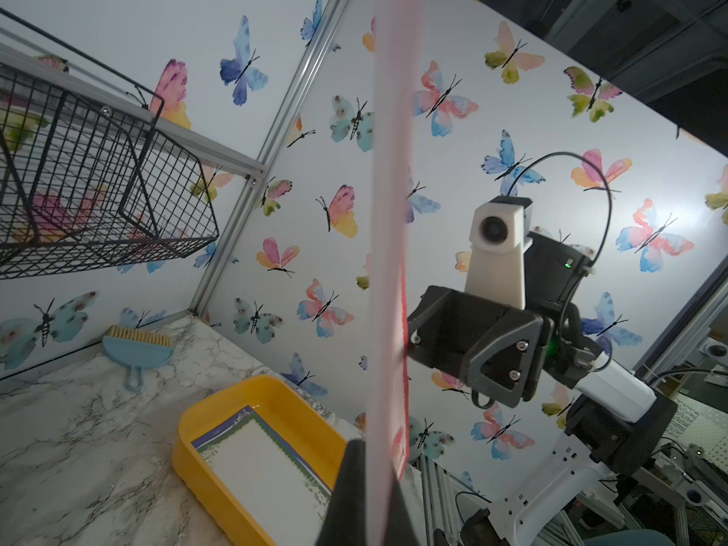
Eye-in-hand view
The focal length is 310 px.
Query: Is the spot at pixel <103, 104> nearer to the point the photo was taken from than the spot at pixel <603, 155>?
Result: Yes.
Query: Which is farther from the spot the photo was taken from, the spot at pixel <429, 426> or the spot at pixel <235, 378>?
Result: The spot at pixel <429, 426>.
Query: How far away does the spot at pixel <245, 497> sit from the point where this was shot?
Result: 46.7 cm.
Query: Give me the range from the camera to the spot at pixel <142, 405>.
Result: 50.1 cm.
